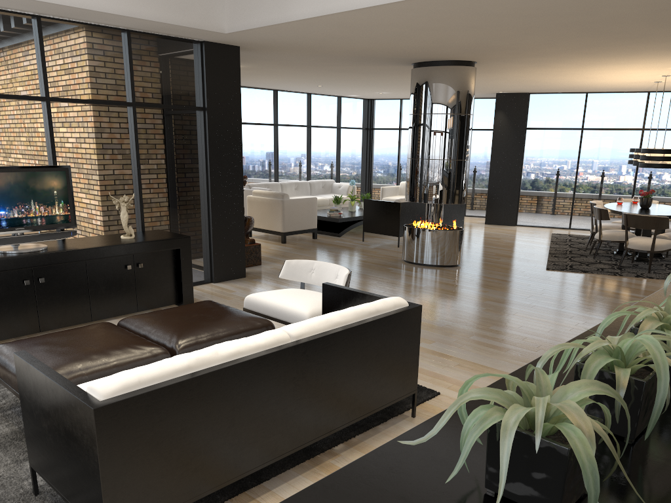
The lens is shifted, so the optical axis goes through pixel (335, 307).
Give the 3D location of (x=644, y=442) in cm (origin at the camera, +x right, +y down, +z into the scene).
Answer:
(67, 30, 126)

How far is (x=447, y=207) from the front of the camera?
1057cm

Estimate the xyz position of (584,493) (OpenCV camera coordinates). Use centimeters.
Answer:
(46, 35, 107)

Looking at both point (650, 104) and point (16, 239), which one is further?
point (650, 104)

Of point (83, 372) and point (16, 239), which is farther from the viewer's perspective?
point (16, 239)

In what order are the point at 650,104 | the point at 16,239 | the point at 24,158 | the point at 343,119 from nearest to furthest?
1. the point at 16,239
2. the point at 24,158
3. the point at 650,104
4. the point at 343,119

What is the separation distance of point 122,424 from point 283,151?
11205 millimetres

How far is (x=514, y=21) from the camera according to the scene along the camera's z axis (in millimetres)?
5101

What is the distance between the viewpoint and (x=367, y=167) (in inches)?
577

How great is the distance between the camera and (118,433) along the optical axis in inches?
85.7

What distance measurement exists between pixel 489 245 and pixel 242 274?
477cm

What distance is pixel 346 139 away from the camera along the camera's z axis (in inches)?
553

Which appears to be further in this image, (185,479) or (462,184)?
(462,184)

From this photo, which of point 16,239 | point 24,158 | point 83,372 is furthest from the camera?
point 24,158

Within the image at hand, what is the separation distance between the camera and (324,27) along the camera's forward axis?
5512mm

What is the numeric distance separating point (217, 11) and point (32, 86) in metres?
1.91

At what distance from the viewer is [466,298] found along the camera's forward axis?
21.7ft

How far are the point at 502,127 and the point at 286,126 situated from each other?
4.61 metres

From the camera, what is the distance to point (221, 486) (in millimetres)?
2612

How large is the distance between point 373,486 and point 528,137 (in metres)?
12.4

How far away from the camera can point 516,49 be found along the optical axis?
6556 millimetres

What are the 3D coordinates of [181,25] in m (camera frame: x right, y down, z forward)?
(-1.47, -2.69, 5.54)

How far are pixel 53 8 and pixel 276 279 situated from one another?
3.66m
